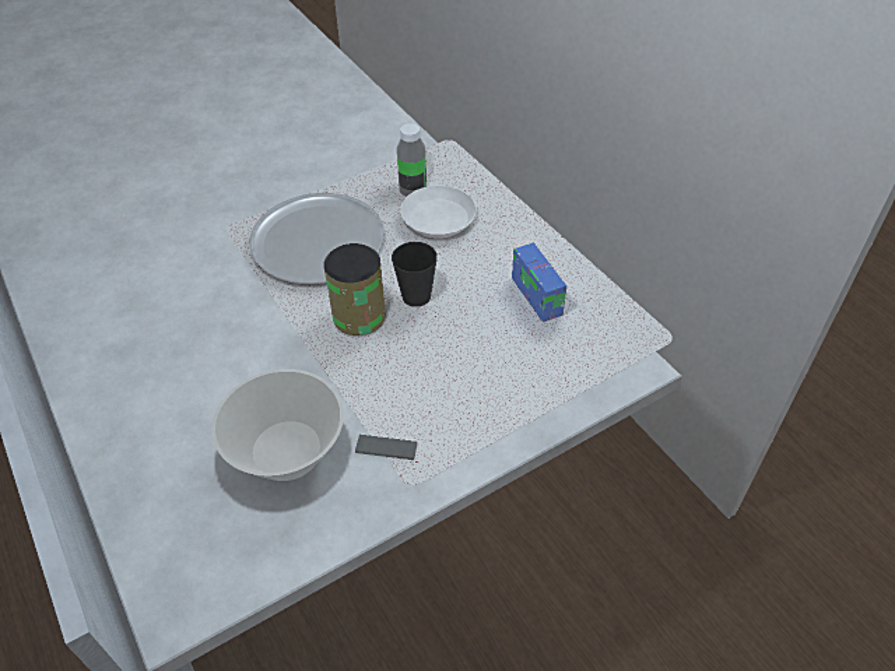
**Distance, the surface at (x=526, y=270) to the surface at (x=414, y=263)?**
15.8 cm.

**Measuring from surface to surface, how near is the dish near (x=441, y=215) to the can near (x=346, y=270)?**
14.0 cm.

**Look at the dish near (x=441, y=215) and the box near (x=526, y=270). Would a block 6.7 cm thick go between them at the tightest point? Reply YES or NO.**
YES.

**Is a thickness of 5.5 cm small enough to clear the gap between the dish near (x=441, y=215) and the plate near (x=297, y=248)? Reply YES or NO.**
NO.

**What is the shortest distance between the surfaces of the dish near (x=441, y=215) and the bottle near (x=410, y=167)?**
0.7 cm.

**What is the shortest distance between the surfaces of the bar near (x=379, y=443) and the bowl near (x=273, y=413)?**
3.5 cm.

